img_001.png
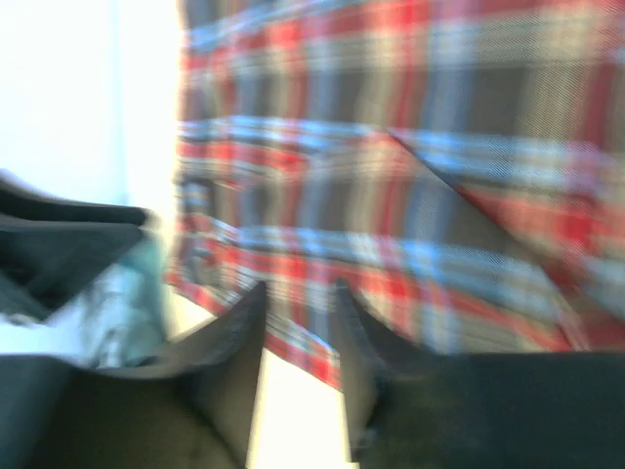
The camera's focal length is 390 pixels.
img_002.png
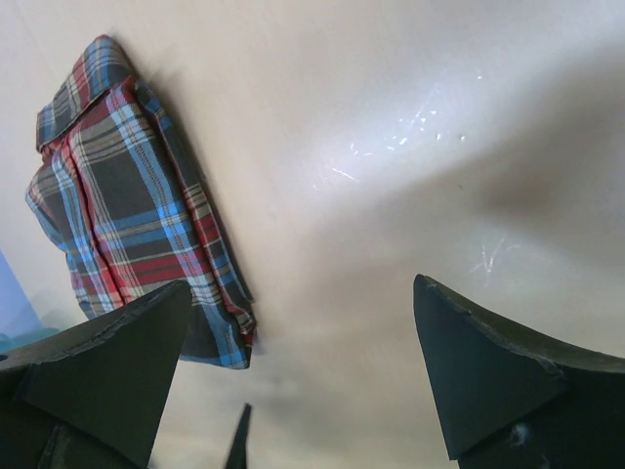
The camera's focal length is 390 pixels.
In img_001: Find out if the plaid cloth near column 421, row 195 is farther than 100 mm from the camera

yes

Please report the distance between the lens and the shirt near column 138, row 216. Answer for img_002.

275 mm

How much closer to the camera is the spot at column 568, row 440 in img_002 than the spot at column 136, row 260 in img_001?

609 mm

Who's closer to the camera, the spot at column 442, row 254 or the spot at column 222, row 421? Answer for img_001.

the spot at column 222, row 421

